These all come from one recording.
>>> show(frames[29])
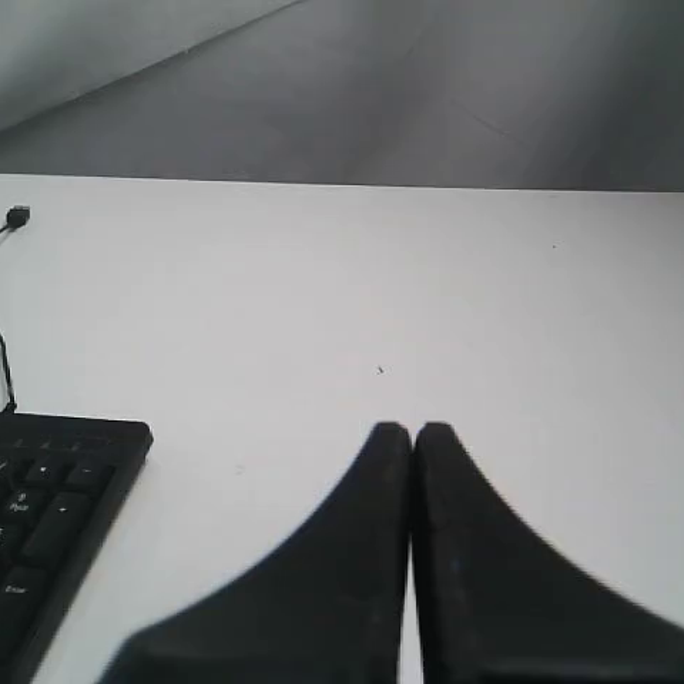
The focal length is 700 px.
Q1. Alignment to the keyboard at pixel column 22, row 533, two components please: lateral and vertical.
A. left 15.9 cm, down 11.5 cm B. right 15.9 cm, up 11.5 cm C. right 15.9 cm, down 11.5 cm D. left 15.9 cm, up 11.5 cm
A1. A.

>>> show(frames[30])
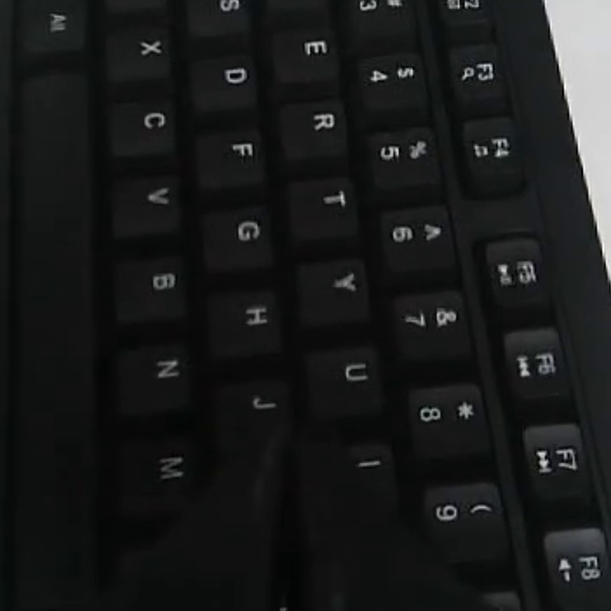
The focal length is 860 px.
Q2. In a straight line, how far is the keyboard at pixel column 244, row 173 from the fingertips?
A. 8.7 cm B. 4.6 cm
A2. A.

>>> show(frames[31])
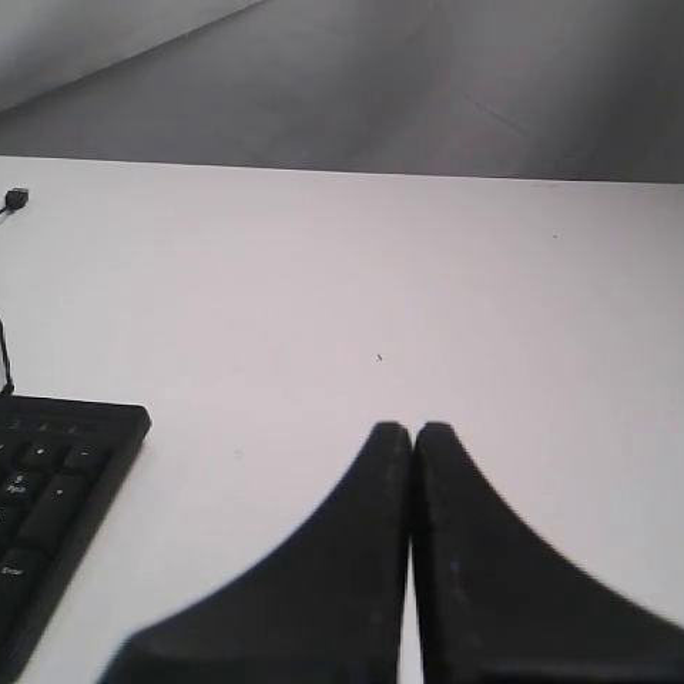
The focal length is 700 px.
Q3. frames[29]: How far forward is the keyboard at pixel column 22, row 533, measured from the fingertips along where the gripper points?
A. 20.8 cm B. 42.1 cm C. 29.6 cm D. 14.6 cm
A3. D.

